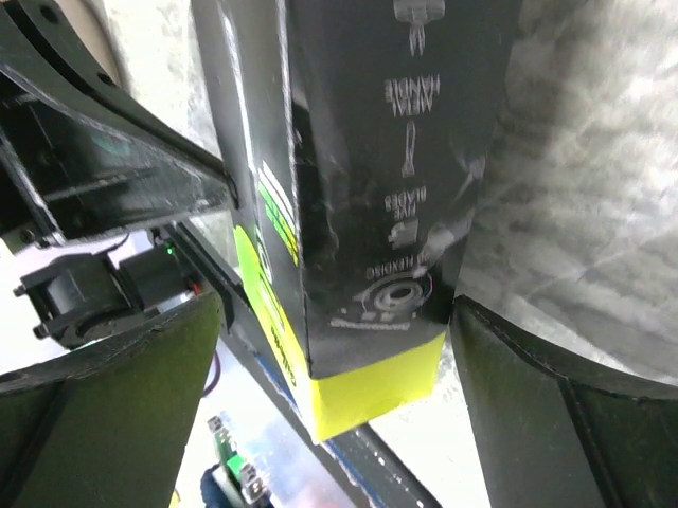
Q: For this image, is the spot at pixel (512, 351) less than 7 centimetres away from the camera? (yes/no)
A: no
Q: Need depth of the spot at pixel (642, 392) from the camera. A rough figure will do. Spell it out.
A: six centimetres
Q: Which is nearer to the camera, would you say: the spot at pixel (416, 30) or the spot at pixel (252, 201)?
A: the spot at pixel (416, 30)
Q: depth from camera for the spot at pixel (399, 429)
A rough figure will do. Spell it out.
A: twenty-seven centimetres
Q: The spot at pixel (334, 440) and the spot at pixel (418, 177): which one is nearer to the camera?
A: the spot at pixel (418, 177)
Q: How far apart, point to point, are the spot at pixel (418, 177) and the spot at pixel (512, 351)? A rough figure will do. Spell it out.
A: five centimetres
